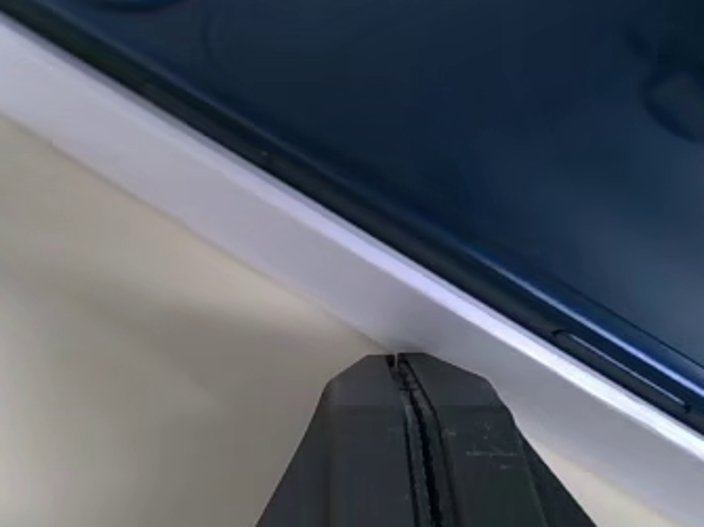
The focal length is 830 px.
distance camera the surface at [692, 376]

8.8 centimeters

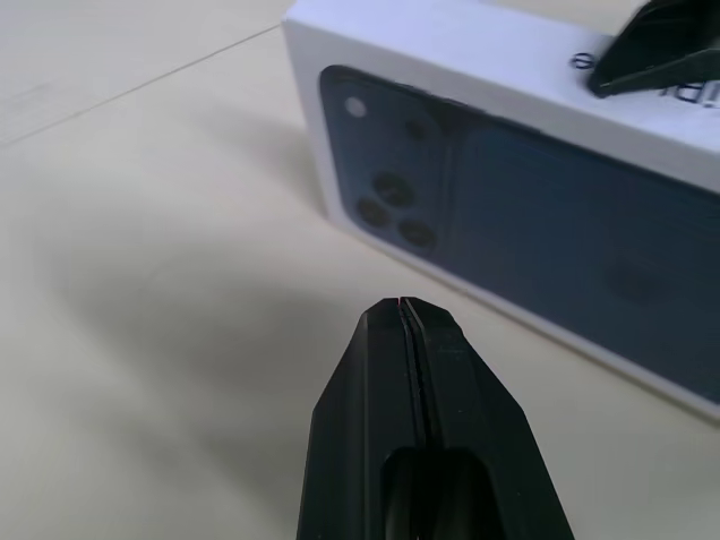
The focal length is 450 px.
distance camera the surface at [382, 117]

12.4 centimeters

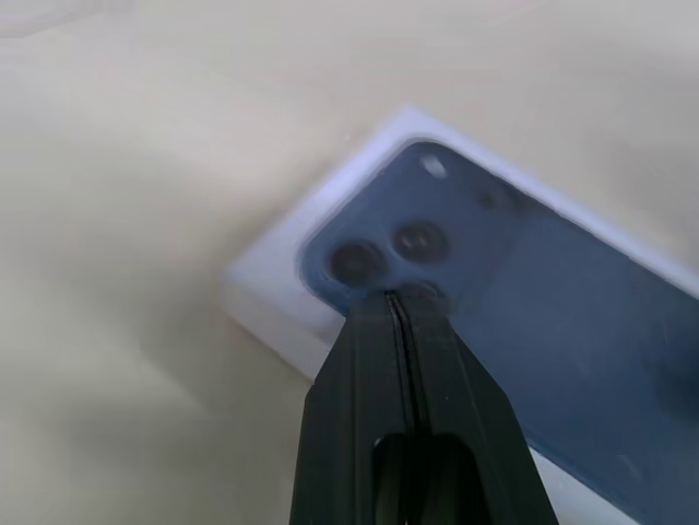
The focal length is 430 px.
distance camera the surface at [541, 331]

10.9 centimeters

